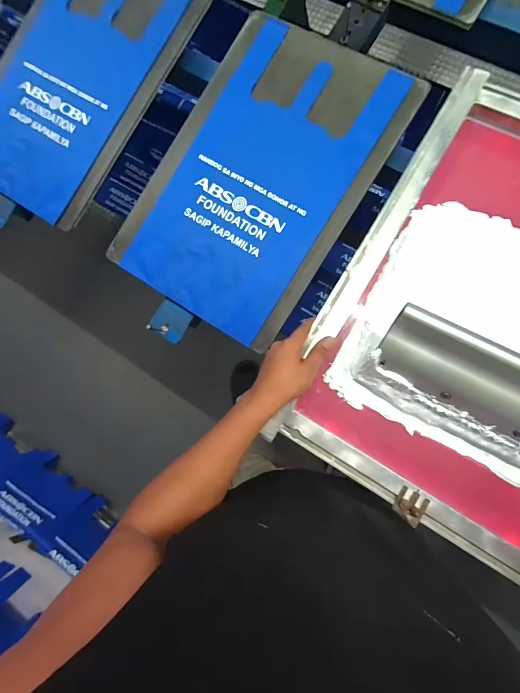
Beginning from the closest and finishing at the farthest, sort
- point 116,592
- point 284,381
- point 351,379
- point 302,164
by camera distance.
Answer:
1. point 116,592
2. point 284,381
3. point 351,379
4. point 302,164

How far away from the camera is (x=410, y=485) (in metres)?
0.435

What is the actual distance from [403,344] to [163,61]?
2.560 ft

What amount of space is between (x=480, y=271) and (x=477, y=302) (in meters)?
0.050

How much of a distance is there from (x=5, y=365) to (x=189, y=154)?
1.861 m

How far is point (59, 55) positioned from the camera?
704 mm

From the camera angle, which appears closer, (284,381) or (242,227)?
(284,381)

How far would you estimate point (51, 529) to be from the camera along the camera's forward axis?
1.219 m

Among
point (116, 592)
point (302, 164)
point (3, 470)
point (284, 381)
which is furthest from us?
point (3, 470)

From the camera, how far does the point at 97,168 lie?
2.180ft

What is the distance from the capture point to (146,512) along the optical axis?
0.352 m

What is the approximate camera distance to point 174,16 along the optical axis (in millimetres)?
669

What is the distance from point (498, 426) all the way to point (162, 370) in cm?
152.2

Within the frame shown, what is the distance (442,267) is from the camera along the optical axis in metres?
0.507

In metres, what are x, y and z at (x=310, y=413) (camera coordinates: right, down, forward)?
(0.077, 0.102, 0.484)

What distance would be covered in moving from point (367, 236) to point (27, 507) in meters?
1.547

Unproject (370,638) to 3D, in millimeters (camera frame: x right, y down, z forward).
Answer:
(97, 256, 278)

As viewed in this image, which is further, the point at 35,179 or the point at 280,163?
the point at 35,179

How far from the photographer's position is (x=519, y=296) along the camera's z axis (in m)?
0.496

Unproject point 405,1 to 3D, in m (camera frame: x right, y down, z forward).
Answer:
(0.282, -0.672, 0.615)

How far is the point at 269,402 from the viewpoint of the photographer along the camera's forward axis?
0.418 m

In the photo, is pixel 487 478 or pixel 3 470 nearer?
pixel 487 478

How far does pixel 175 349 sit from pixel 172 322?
1.035 metres
